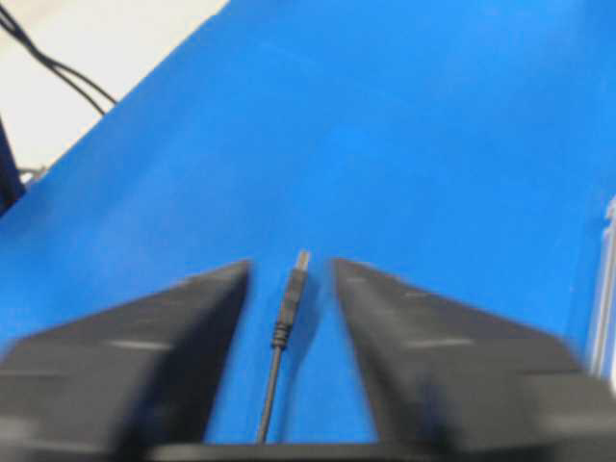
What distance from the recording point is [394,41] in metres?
0.430

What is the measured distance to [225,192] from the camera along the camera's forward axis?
0.322m

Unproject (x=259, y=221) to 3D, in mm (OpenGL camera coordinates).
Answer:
(-22, 9, -311)

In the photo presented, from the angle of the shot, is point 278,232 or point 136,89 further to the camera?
point 136,89

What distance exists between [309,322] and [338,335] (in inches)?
0.55

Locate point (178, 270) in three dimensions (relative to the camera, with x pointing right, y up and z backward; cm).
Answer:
(-5.8, -1.4, -28.8)

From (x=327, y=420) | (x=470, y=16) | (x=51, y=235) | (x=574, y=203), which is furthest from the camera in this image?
(x=470, y=16)

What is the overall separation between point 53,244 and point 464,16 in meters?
0.334

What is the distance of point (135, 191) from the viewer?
0.318 metres

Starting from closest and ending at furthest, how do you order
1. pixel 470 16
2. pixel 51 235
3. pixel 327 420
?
1. pixel 327 420
2. pixel 51 235
3. pixel 470 16

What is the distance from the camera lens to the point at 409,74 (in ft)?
1.338

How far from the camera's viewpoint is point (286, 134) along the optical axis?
0.356 metres

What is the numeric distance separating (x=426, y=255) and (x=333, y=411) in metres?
0.094

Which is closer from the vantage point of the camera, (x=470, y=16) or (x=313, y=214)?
(x=313, y=214)

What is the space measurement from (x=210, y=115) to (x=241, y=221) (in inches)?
3.33

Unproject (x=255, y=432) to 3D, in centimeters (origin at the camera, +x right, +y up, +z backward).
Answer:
(-1.9, -7.5, -24.5)

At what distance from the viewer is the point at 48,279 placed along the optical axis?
28.1 cm

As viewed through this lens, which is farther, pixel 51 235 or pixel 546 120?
pixel 546 120

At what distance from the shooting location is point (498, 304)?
0.293 metres

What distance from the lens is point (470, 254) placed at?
1.018ft

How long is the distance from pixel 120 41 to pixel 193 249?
0.645 ft

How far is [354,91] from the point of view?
0.390 metres

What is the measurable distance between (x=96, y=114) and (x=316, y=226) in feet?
0.536
